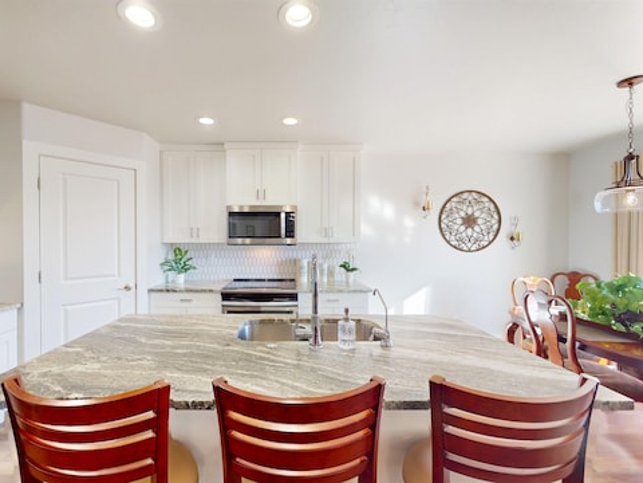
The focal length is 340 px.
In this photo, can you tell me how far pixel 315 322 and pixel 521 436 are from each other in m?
0.81

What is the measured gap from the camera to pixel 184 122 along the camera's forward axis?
2.88 metres

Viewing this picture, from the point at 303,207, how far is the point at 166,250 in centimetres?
166

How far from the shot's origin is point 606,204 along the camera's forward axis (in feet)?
8.29

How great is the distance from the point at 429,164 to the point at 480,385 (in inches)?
139

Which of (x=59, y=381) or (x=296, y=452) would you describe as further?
(x=59, y=381)

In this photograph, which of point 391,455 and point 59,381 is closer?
point 59,381

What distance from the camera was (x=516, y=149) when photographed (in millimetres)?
4219

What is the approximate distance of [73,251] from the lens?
2.63 m

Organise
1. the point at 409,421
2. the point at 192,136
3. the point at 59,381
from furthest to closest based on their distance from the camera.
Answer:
the point at 192,136, the point at 409,421, the point at 59,381

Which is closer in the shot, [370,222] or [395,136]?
[395,136]

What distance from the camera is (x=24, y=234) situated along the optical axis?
91.5 inches

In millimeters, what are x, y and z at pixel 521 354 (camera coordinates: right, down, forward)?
(806, 463, 1470)

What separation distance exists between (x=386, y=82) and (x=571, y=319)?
1.90 meters

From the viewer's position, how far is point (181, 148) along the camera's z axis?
3.56 meters

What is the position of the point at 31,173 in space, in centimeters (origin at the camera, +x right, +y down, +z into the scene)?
(-224, -52, 236)

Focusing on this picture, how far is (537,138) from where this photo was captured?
378 centimetres

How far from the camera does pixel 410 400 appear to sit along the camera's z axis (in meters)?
1.02

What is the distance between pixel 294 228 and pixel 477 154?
249 cm

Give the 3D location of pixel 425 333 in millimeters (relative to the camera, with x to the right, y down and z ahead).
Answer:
(504, 457, 1738)

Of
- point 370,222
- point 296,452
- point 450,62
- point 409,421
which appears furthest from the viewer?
point 370,222

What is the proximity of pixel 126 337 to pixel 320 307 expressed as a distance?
6.86 feet

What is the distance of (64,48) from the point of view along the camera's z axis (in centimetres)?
167
